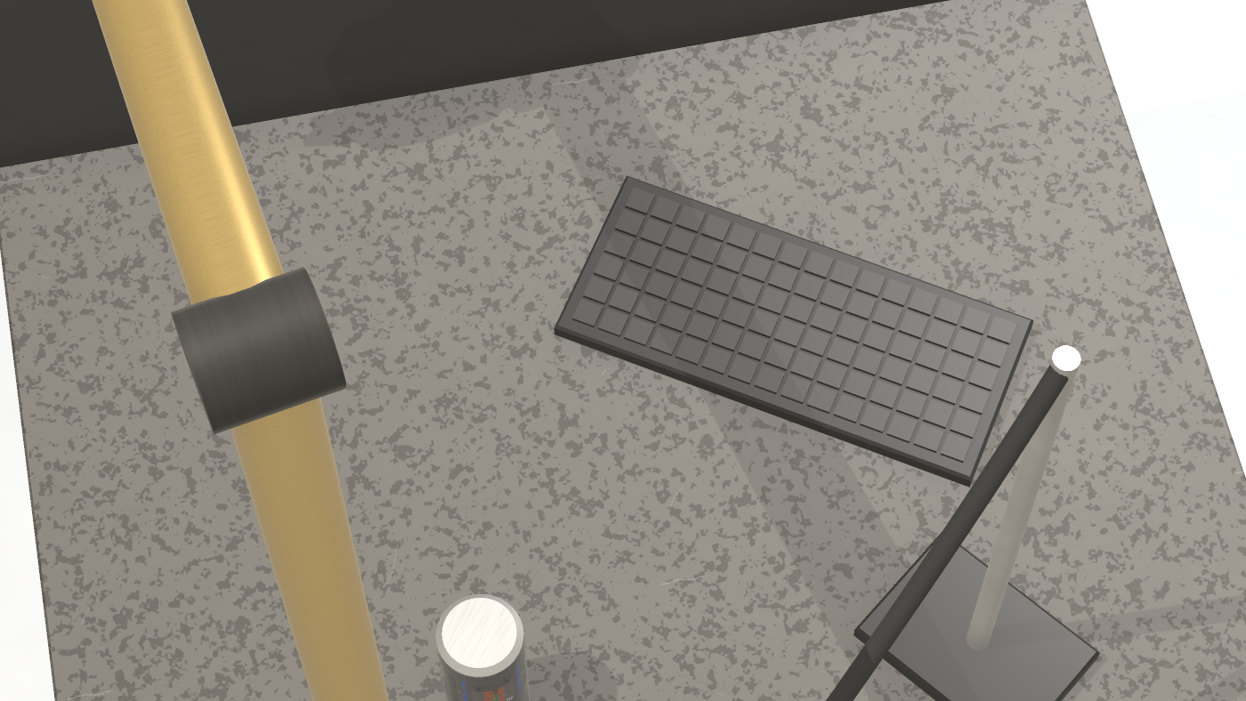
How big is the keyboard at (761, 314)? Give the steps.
Actual size ≈ 30.0 cm
Opposite edges: (590, 252), (1001, 403)
Size in pixels = √((1001 − 590)² + (403 − 252)²) = 438 px
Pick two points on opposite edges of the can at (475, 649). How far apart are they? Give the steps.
Actual size ≈ 5.2 cm
Opposite edges: (438, 653), (524, 645)
Size in pixels = √((524 − 438)² + (653 − 645)²) = 86 px
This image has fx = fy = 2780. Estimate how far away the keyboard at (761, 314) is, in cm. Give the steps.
Distance = focal length × actual size / size in pixels = 2780 × 30.0 / 438 = 190.4 cm
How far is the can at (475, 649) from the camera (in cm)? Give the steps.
Distance = focal length × actual size / size in pixels = 2780 × 5.2 / 86 = 168.1 cm
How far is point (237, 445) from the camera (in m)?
1.193
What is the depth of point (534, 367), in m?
1.900
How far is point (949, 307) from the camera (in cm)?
190.1
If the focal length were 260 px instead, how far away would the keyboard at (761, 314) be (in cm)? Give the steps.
Distance = focal length × actual size / size in pixels = 260 × 30.0 / 438 = 17.8 cm
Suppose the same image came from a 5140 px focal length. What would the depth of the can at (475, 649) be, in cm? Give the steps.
Distance = focal length × actual size / size in pixels = 5140 × 5.2 / 86 = 310.8 cm
